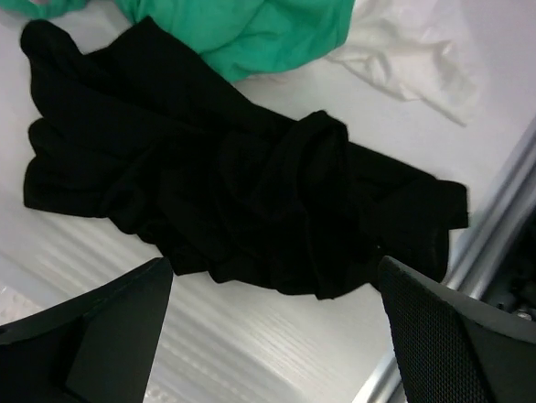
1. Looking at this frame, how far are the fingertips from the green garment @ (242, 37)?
Approximately 22.4 cm.
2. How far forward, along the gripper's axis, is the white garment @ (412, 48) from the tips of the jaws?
I'd say 27.1 cm.
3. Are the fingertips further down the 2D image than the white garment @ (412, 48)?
Yes.
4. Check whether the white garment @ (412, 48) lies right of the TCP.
Yes.
